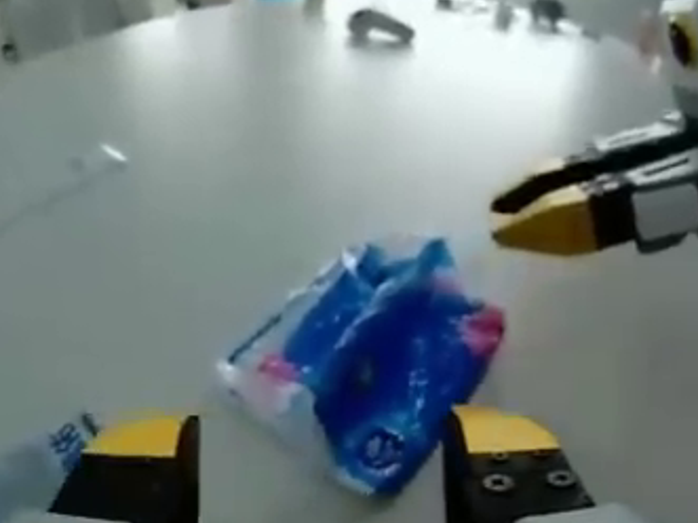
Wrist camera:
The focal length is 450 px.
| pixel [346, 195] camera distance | 35.1 cm |
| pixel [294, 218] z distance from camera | 32.4 cm |
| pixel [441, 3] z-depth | 117.9 cm |
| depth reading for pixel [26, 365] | 20.2 cm |
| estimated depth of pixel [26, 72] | 59.8 cm |
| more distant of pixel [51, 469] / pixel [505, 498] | Pixel [51, 469] |
